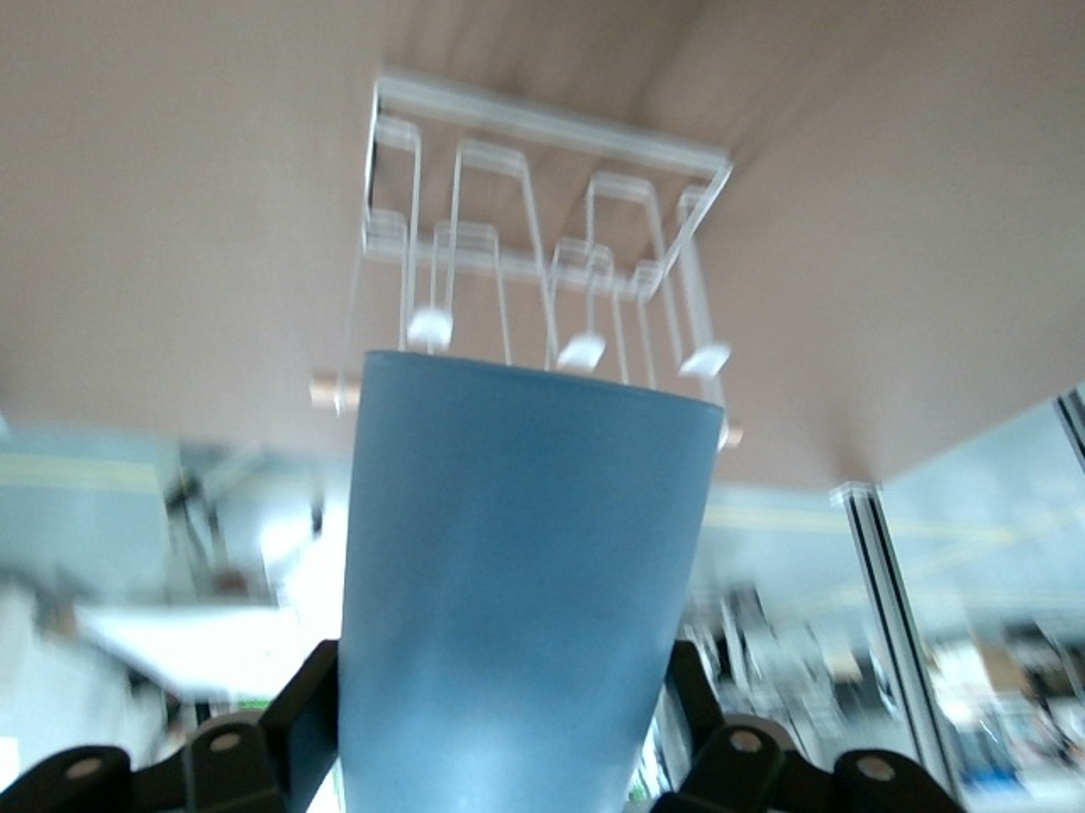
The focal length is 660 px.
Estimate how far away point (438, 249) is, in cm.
48.2
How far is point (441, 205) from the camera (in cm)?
45.0
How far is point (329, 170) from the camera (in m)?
0.419
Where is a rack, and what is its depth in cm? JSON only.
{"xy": [526, 254], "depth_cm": 49.6}
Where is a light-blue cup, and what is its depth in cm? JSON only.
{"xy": [517, 576], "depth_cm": 12.4}
